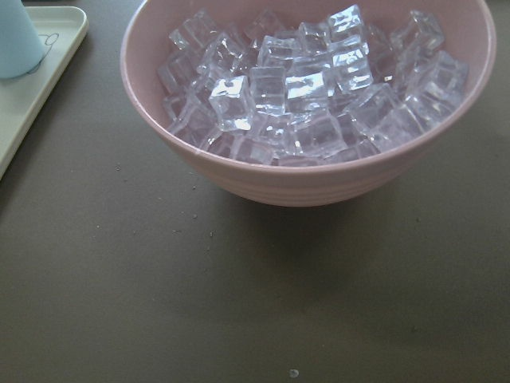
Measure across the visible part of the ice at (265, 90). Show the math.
Physical size ~ 2.3 cm
Edge pixels: (250, 90), (284, 90)
Size in the image = 284 - 250 = 34 px
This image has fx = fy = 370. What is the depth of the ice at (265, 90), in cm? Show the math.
Distance from the camera = focal length * physical size / size in the image = 370 * 2.3 / 34 = 25.0 cm
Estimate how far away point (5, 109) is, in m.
0.337
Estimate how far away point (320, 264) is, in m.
0.248
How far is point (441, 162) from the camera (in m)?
0.283
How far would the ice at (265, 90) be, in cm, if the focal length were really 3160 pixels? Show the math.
Distance from the camera = focal length * physical size / size in the image = 3160 * 2.3 / 34 = 213.8 cm
